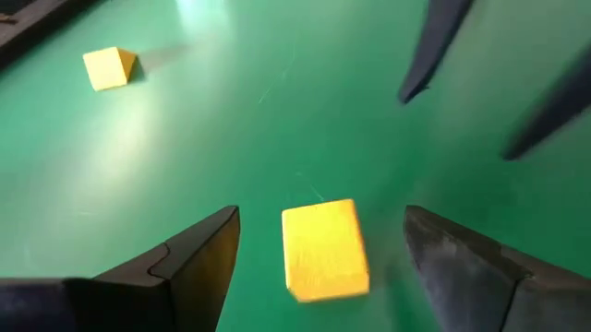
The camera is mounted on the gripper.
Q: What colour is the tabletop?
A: Green
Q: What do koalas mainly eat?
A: Koalas mainly eat eucalyptus leaves.
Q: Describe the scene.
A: Two small yellow blocks sit apart on a smooth green surface. Dark gripper fingers reach in at the bottom on either side of the nearer block, and two more dark, pointed shapes come in from the upper right.
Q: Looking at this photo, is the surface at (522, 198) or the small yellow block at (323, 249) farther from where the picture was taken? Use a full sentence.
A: Of the pair the surface at (522, 198) and the small yellow block at (323, 249), the one farther out is the surface at (522, 198).
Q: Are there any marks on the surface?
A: Yes, there are a few faint, thin scratches on it.
